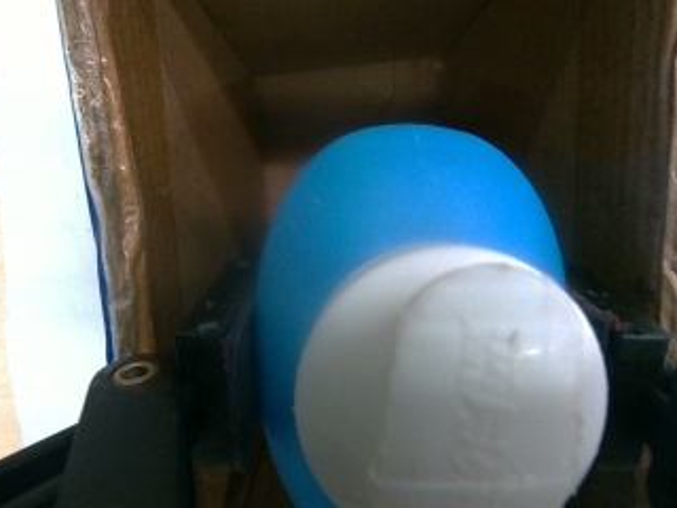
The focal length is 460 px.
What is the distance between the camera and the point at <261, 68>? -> Close to 21.4cm.
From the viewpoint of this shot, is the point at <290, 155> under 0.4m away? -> yes
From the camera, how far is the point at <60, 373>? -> Approximately 26.0cm.
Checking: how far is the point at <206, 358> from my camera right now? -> Maybe 7.0cm.
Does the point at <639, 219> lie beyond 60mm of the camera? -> yes
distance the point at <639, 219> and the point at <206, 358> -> Just about 8.1cm.
